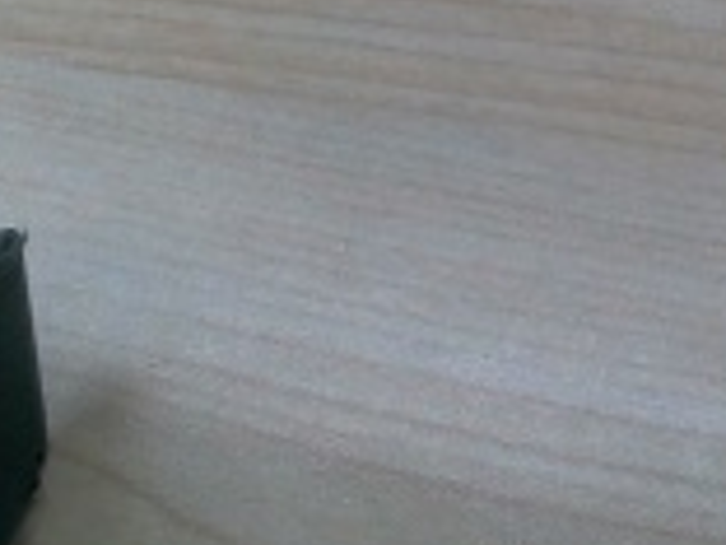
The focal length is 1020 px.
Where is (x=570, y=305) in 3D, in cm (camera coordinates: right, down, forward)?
(2.2, 0.3, 10.5)

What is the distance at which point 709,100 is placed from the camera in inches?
4.43

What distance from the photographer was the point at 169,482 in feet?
0.33

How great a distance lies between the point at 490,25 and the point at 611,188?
0.083ft

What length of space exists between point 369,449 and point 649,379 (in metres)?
0.03

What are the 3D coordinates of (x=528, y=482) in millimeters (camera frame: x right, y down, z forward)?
(16, 20, 99)

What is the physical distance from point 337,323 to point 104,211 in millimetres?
29

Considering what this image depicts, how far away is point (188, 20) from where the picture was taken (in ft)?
0.40

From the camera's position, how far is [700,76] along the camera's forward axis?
0.11m

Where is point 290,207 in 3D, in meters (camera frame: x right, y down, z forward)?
(-0.008, -0.007, 0.112)

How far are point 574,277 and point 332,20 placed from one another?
0.04m

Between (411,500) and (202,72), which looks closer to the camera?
(411,500)

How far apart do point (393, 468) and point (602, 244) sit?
0.03 m

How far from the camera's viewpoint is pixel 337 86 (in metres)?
0.12

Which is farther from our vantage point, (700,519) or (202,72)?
(202,72)

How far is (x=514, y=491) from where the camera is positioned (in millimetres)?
98

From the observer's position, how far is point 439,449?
0.329ft

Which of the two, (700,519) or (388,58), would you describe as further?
(388,58)

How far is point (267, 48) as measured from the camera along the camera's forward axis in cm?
11.9

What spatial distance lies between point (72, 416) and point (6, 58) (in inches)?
1.77

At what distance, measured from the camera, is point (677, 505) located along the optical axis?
97 millimetres
